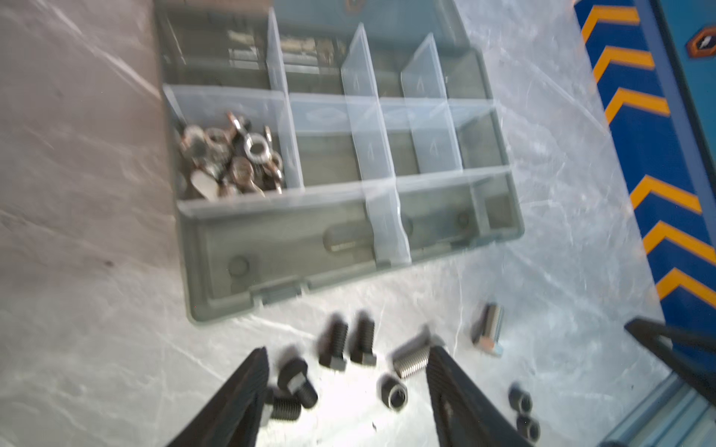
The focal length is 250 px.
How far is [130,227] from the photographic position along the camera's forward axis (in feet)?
0.59

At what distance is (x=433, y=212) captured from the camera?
27.6 centimetres

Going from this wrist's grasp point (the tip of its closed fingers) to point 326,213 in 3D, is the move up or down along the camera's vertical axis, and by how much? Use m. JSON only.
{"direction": "up", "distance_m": 0.056}

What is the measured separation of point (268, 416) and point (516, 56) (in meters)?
0.52

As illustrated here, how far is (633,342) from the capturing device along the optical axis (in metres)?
0.38

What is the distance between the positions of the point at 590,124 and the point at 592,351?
33.9cm

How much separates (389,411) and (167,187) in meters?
0.26

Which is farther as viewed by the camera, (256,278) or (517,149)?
(517,149)

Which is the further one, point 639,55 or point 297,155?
point 639,55

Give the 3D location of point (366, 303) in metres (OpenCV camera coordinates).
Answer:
(0.016, 0.074, 0.234)

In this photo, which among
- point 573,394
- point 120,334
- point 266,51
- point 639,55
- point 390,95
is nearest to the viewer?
point 120,334

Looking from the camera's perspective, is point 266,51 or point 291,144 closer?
point 291,144

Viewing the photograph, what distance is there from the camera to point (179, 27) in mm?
179

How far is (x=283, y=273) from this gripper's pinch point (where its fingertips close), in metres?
0.13

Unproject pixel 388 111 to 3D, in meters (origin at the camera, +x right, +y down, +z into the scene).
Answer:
(0.035, -0.088, 0.221)

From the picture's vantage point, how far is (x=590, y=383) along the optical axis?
1.089 ft

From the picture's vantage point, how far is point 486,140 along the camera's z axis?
10.92 inches

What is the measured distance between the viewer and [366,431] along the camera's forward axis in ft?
0.72

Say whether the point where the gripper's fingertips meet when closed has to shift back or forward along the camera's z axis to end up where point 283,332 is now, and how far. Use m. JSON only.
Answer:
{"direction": "forward", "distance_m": 0.112}

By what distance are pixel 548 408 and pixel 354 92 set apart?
402mm

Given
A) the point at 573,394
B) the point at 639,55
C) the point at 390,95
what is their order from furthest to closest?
the point at 639,55, the point at 573,394, the point at 390,95

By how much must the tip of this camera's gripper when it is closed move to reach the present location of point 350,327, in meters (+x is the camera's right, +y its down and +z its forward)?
(0.002, 0.041, 0.132)

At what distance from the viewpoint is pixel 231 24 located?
185 millimetres

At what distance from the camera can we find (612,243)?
0.40 m

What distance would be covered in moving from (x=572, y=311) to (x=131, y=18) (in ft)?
1.85

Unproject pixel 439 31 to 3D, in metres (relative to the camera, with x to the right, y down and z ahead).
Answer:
(0.116, -0.224, 0.319)

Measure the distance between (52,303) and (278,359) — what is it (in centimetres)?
15.0
